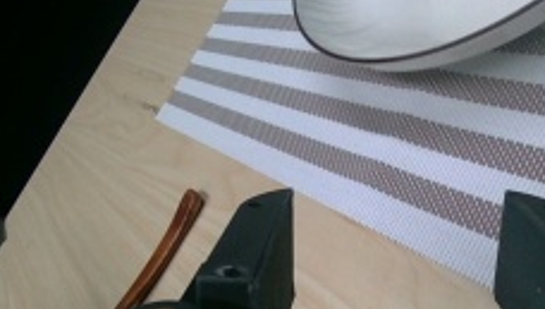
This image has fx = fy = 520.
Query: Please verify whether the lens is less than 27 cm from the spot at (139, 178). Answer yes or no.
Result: No.
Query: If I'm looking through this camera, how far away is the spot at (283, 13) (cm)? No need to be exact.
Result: It's 33 cm away.
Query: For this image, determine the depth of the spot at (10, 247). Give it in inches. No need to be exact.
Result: Close to 20 in.
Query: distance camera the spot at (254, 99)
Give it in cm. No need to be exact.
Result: Roughly 31 cm from the viewpoint.
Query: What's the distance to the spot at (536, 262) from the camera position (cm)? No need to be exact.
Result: Looks like 8 cm.
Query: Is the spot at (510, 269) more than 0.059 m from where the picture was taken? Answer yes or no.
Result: Yes.
